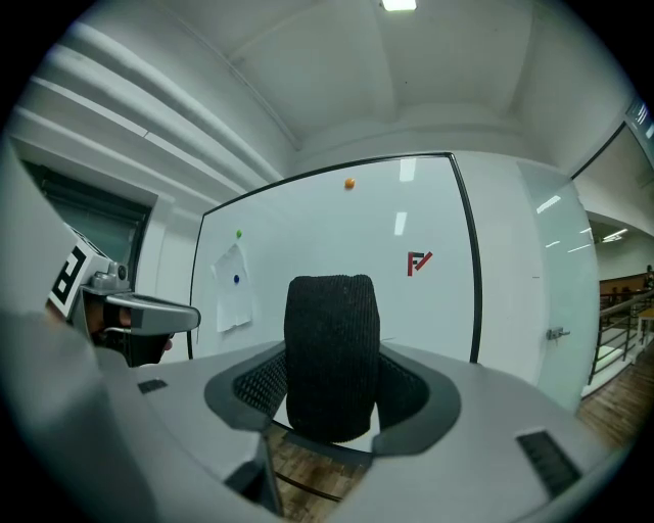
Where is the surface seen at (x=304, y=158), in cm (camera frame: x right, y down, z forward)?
(-32.9, -136.8, 177.1)

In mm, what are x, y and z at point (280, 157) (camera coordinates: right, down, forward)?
(-583, -1269, 1590)

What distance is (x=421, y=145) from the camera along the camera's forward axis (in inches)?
49.04

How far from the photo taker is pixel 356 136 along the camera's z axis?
5.093 ft

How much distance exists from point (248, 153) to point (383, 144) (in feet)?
4.733

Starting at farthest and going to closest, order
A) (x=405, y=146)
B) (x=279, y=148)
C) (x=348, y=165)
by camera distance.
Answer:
(x=279, y=148), (x=405, y=146), (x=348, y=165)

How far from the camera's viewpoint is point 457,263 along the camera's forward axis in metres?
0.298

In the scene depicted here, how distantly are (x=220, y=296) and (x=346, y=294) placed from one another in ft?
2.218

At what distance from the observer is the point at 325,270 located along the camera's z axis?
1.358ft

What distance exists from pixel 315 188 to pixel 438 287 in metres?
0.454

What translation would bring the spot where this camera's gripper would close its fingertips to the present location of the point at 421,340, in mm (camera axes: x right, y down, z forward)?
(215, 120, 192)

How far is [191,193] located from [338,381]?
137.9 cm

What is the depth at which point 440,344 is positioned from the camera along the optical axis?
28.1cm

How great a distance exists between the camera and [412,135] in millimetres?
1303

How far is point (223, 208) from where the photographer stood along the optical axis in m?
0.679

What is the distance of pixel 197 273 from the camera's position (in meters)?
0.683

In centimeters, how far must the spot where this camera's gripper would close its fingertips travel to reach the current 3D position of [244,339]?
52.7

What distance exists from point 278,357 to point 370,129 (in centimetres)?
227.7

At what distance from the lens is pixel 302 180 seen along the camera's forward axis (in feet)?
1.654

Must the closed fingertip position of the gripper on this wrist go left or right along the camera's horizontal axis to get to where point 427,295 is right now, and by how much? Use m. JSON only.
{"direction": "right", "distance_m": 0.230}

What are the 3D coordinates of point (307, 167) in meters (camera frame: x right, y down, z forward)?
(-0.274, -1.194, 1.711)

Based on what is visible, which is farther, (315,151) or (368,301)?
(315,151)

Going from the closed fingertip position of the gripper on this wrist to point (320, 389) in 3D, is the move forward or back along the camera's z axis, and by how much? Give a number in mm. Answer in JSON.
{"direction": "back", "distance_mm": 26}

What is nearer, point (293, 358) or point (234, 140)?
point (293, 358)

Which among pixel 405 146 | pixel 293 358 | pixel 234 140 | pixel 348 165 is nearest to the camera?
pixel 293 358

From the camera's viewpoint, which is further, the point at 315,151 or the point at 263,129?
the point at 315,151

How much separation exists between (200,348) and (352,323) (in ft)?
3.048
